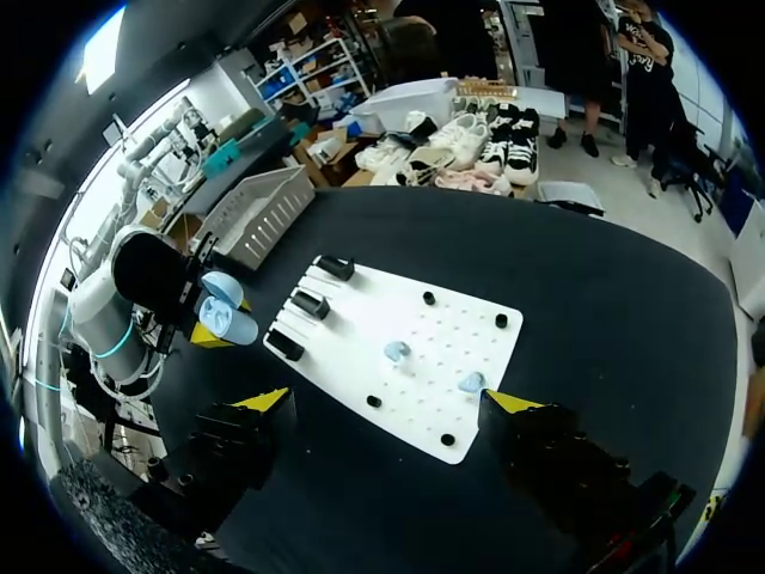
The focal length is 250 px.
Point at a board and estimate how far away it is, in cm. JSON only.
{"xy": [360, 327], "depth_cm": 28.5}
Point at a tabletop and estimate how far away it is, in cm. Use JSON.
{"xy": [598, 275], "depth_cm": 21.4}
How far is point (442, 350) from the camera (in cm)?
23.8
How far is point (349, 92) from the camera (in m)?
2.599
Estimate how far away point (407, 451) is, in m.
0.206
